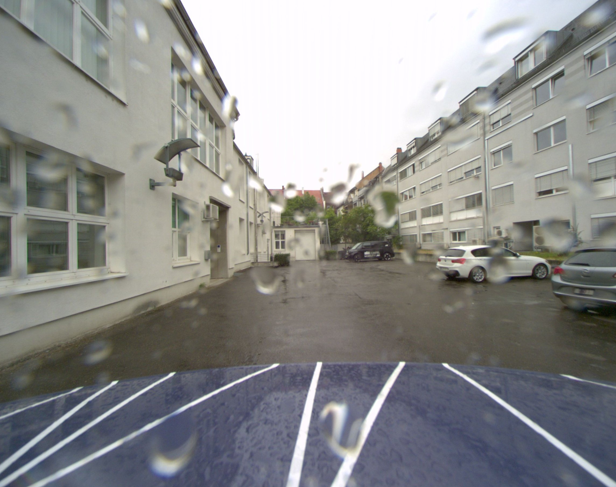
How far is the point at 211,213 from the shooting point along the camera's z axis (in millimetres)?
9099

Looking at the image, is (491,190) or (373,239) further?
(373,239)

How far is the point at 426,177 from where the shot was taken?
92.2ft

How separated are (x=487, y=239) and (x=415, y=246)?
1056 centimetres

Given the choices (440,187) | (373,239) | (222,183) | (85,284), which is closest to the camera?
(85,284)

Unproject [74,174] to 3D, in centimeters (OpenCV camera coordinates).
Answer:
(-426, -127, 471)

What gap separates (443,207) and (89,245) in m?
28.0

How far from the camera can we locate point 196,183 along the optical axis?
8.81 meters

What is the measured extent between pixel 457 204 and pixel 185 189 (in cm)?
2430

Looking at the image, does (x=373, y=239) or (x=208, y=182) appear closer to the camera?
(x=208, y=182)

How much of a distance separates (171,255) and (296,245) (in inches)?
865

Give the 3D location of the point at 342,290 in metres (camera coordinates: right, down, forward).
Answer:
(1.31, 1.75, 9.14)

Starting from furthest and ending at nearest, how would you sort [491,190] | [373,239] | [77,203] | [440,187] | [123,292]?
[373,239] → [440,187] → [491,190] → [77,203] → [123,292]

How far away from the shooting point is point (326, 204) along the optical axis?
72.3m

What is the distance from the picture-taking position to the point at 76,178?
16.6 ft

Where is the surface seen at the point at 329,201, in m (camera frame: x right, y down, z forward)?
(6.70, -12.42, 72.54)

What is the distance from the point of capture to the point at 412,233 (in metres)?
31.8

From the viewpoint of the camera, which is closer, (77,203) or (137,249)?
(137,249)

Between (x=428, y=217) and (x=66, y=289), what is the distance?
100.0 feet

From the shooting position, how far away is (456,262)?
9325 millimetres

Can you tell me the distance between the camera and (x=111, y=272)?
5.31 m

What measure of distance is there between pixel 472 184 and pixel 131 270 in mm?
25030

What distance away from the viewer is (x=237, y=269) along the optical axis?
1554 cm
